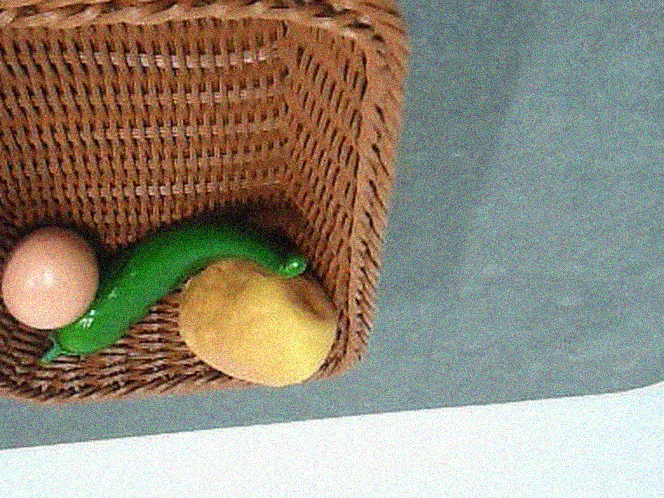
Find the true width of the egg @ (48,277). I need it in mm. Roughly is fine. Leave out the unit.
41
